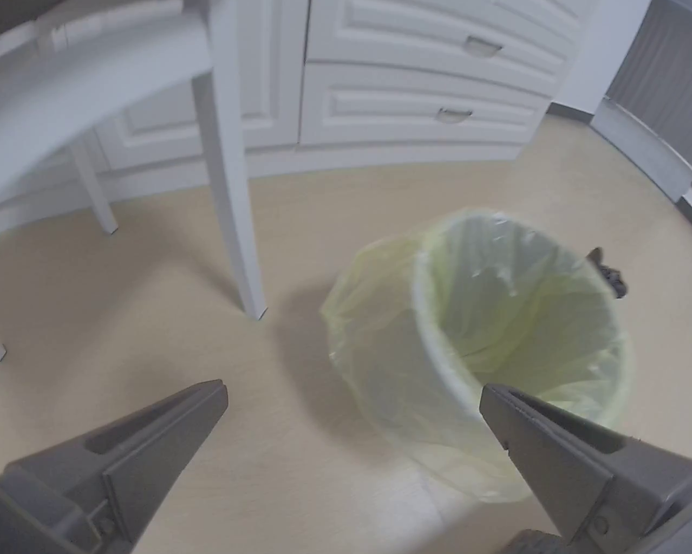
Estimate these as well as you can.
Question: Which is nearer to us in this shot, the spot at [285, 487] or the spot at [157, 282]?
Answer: the spot at [285, 487]

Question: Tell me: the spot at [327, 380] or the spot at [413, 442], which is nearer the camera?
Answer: the spot at [413, 442]

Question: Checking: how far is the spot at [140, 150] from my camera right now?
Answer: 0.44 m

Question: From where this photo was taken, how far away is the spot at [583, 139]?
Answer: 1.33 m

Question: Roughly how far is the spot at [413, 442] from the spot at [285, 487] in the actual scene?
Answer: 0.20 m

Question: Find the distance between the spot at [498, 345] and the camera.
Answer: 0.34 m

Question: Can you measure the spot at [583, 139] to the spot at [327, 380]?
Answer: 2.08 m

